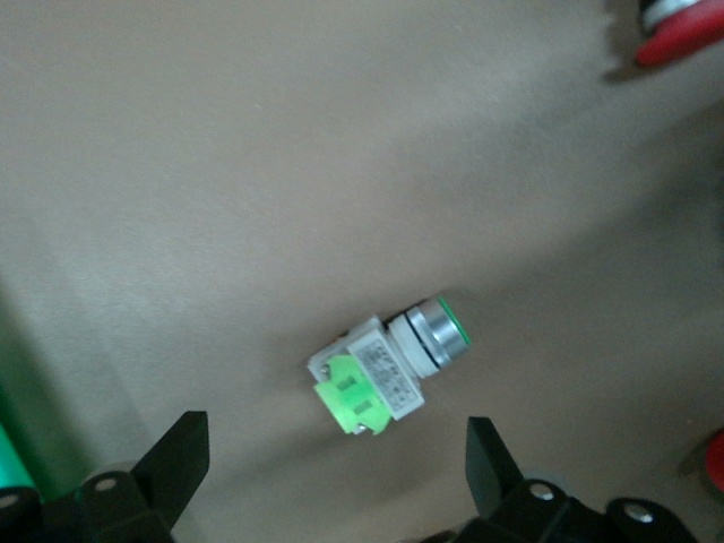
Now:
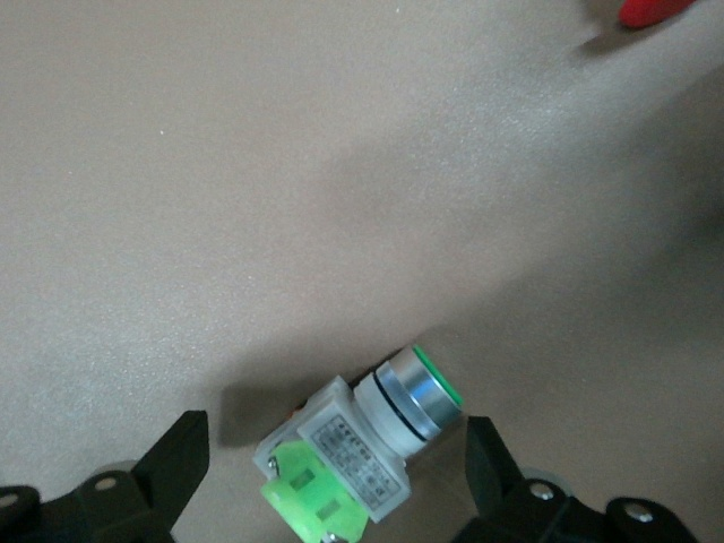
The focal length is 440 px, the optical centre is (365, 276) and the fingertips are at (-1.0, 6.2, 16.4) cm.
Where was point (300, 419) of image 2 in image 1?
[347, 341]
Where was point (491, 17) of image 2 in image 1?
[532, 41]
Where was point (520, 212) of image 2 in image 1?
[534, 204]
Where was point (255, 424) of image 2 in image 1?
[305, 345]
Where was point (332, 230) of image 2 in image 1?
[383, 200]
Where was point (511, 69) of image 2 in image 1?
[543, 86]
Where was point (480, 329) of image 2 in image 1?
[488, 291]
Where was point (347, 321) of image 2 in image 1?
[387, 273]
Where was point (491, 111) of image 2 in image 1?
[522, 119]
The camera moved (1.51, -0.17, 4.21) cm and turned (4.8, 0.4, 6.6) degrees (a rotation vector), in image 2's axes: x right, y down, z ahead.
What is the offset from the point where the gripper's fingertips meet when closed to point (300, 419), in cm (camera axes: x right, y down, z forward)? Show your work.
Same point in image 1: (347, 341)
Lens distortion: small
Without the rotation = (347, 341) rotated by (-4.8, -0.4, -6.6) degrees = (353, 381)
Parallax in x = 353 - 300 = 53 px
Pixels from centre = 353 - 365 = -12 px
Depth = (focal length * move right - pixels from centre * move ahead) / parallax = (440 * 1.51 - (-12) * 4.21) / 53 = (664.4 - (-50.52)) / 53 = 714.92 / 53 = 13.5 cm
Right of the camera = (x - centre x) * depth / focal length = (300 - 365) * 13.5 / 440 = -2.0 cm
Down from the camera = (y - centre y) * depth / focal length = (419 - 276) * 13.5 / 440 = 4.4 cm
From the fingertips = (right, down, depth) - fingertips = (-2.0, 4.4, 13.5) - (-1.0, 6.2, 16.4) = (-1.0, -1.8, -2.9) cm
Between the fingers? no
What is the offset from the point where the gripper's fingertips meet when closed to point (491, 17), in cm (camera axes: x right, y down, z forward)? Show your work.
Same point in image 1: (532, 41)
Lens distortion: small
Without the rotation = (532, 41) rotated by (-4.8, -0.4, -6.6) degrees = (497, 70)
Parallax in y = 70 - 17 = 53 px
Pixels from centre = 70 - 276 = -206 px
Depth = (focal length * move down - pixels from centre * move ahead) / parallax = (440 * (-0.17) - (-206) * 4.21) / 53 = (-74.8 - (-867.26)) / 53 = 792.46 / 53 = 15.0 cm
Right of the camera = (x - centre x) * depth / focal length = (491 - 365) * 15.0 / 440 = 4.3 cm
Down from the camera = (y - centre y) * depth / focal length = (17 - 276) * 15.0 / 440 = -8.8 cm
From the fingertips = (right, down, depth) - fingertips = (4.3, -8.8, 15.0) - (-1.0, 6.2, 16.4) = (5.3, -15.0, -1.4) cm
Between the fingers? no
